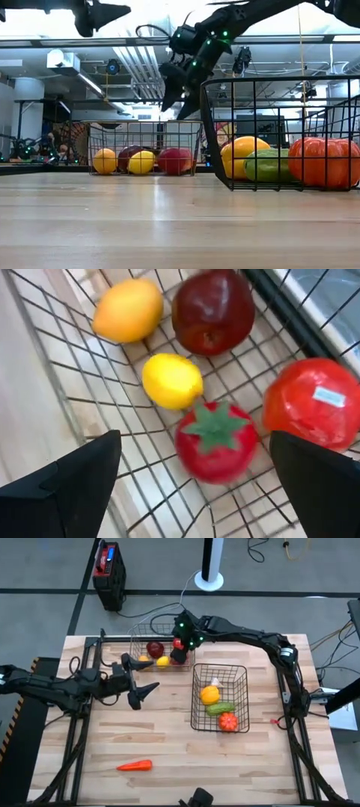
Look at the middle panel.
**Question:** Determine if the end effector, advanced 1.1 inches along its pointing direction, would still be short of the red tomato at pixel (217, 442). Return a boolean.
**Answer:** True

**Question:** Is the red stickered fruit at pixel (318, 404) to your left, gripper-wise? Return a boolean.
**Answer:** False

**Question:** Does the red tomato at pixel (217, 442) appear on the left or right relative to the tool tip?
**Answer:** Right.

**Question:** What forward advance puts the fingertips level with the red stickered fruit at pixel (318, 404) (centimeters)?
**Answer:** About 7.2 centimeters.

